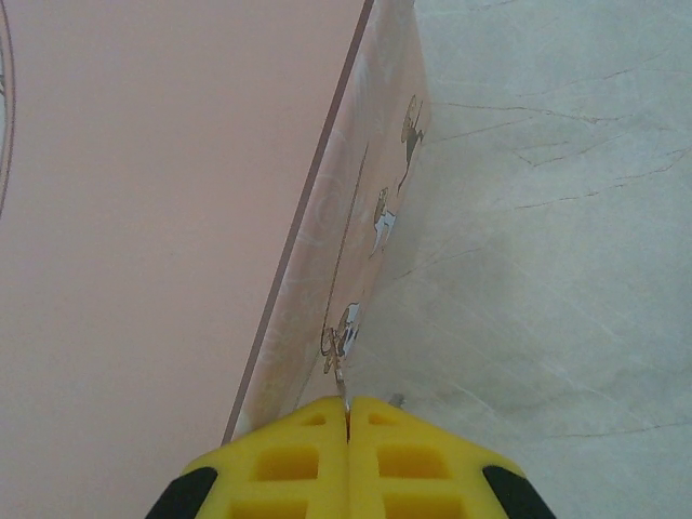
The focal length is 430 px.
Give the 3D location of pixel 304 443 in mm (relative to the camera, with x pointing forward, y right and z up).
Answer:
(72, -6, -31)

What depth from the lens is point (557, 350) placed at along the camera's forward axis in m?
0.138

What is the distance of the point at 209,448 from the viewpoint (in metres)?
0.086

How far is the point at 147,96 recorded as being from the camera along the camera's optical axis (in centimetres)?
9.5

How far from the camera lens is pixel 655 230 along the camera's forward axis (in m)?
0.131

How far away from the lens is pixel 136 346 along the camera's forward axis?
0.094 meters

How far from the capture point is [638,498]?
131 mm

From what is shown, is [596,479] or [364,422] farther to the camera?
[596,479]

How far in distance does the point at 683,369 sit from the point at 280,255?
5.09 inches

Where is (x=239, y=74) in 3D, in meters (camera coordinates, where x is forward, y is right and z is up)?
(0.089, -0.021, 0.039)

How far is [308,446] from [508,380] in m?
0.094

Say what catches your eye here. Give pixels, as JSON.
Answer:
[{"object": "key", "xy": [342, 390]}]

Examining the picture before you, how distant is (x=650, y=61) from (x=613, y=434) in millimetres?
118

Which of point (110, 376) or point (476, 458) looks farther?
point (110, 376)

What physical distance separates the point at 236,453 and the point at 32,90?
10.1 centimetres

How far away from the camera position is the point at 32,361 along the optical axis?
4.07 inches

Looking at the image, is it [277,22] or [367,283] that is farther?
[367,283]

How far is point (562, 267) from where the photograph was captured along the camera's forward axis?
0.138 metres
